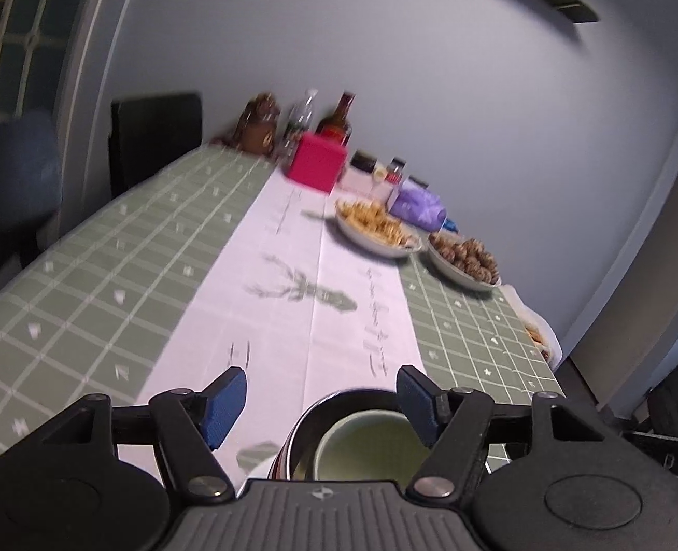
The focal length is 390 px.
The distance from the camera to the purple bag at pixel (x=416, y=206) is 1.023 m.
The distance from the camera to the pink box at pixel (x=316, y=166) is 0.933 m.
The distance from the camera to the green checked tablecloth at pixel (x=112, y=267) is 0.404 m.
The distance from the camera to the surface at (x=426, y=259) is 0.857 m.
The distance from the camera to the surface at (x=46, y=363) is 0.260 m.
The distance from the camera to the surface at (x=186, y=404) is 0.099 m.
